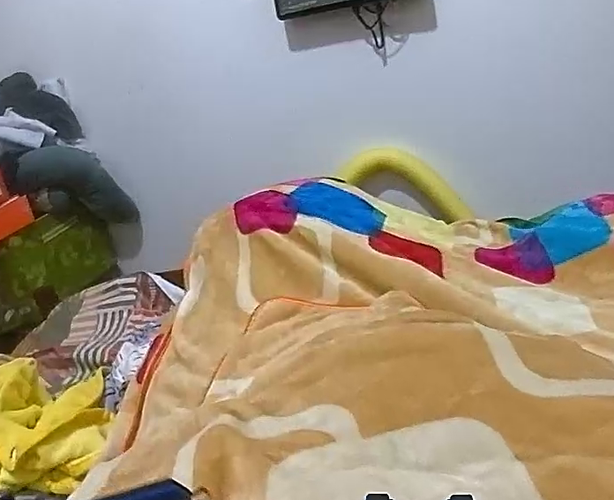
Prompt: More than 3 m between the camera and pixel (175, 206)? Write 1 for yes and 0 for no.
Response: 0

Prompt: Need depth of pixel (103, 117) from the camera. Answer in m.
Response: About 1.77 m

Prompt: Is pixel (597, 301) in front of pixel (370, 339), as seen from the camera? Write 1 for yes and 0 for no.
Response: 0

